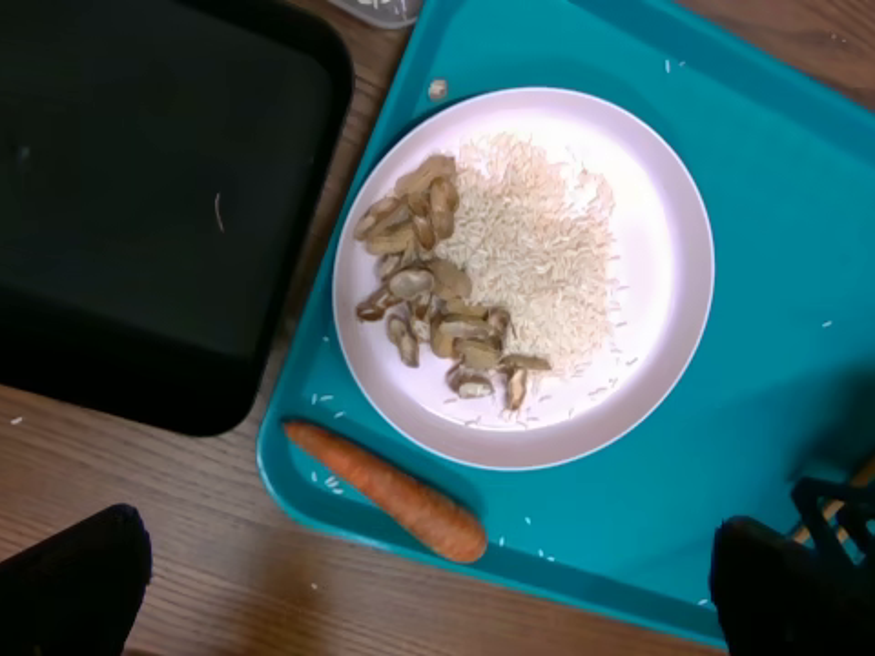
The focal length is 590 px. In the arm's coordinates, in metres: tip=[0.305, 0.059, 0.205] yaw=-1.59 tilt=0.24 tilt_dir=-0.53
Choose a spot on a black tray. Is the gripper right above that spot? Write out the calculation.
Black tray: pixel (68, 183)
Going straight down, the gripper lands at: (381, 297)
Gap right in the picture: about -0.141 m
Gap up in the picture: about 0.053 m
Picture right, in the arm's axes = (cos(yaw), sin(yaw)) = (cos(-1.59), sin(-1.59)) = (-0.019, -1.000)
Picture up, in the arm's axes = (-sin(yaw), cos(yaw)) = (1.000, -0.019)
Move = gap right * picture right + gap up * picture up = -0.141 * (-0.019, -1.000) + 0.053 * (1.000, -0.019) = (0.056, 0.140) m
New position = tip + move = (0.305, 0.059) + (0.056, 0.140) = (0.361, 0.199) m
Distance to move = sqrt(0.056^2 + 0.140^2) = 0.151 m
Lined up (within 0.02 m)? 0.151 >= 0.02, so no
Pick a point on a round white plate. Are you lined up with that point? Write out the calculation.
Round white plate: pixel (648, 274)
Going straight down, the gripper lands at: (381, 297)
Gap right in the picture: about 0.137 m
Gap up in the picture: about 0.011 m
Picture right, in the arm's axes = (cos(yaw), sin(yaw)) = (cos(-1.59), sin(-1.59)) = (-0.019, -1.000)
Picture up, in the arm's axes = (-sin(yaw), cos(yaw)) = (1.000, -0.019)
Move = gap right * picture right + gap up * picture up = 0.137 * (-0.019, -1.000) + 0.011 * (1.000, -0.019) = (0.008, -0.137) m
New position = tip + move = (0.305, 0.059) + (0.008, -0.137) = (0.313, -0.078) m
Distance to move = sqrt(0.008^2 + (-0.137)^2) = 0.137 m
Lined up (within 0.02 m)? 0.137 >= 0.02, so no
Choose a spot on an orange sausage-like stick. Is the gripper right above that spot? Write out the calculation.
Orange sausage-like stick: pixel (385, 491)
Going straight down, the gripper lands at: (381, 297)
Gap right in the picture: about 0.001 m
Gap up in the picture: about -0.099 m
Picture right, in the arm's axes = (cos(yaw), sin(yaw)) = (cos(-1.59), sin(-1.59)) = (-0.019, -1.000)
Picture up, in the arm's axes = (-sin(yaw), cos(yaw)) = (1.000, -0.019)
Move = gap right * picture right + gap up * picture up = 0.001 * (-0.019, -1.000) + (-0.099) * (1.000, -0.019) = (-0.099, 0.001) m
New position = tip + move = (0.305, 0.059) + (-0.099, 0.001) = (0.206, 0.060) m
Distance to move = sqrt((-0.099)^2 + 0.001^2) = 0.099 m
Lined up (within 0.02 m)? 0.099 >= 0.02, so no
